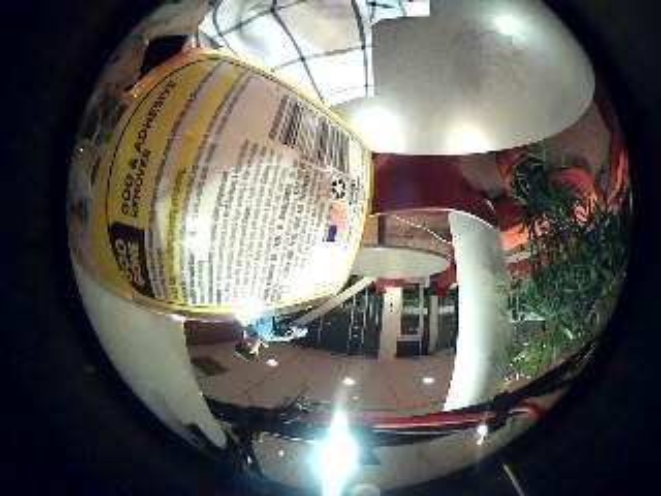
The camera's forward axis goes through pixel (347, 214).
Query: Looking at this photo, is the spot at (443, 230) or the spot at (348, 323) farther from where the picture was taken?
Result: the spot at (348, 323)
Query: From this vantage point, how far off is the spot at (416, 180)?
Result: 0.44 m
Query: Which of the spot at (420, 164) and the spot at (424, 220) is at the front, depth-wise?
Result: the spot at (420, 164)
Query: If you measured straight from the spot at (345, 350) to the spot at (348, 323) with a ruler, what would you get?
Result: 0.71 m
